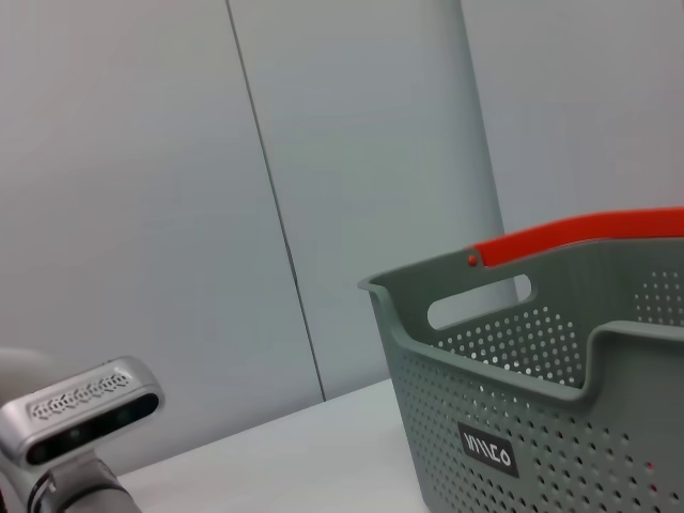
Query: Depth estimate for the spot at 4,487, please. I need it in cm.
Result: 74.8 cm
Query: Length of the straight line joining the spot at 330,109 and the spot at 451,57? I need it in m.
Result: 0.190 m
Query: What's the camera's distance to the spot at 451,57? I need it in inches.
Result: 34.9 in
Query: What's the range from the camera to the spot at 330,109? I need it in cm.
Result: 83.5 cm
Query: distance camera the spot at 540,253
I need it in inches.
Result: 24.0 in
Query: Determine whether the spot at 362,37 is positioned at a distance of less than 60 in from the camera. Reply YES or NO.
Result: YES
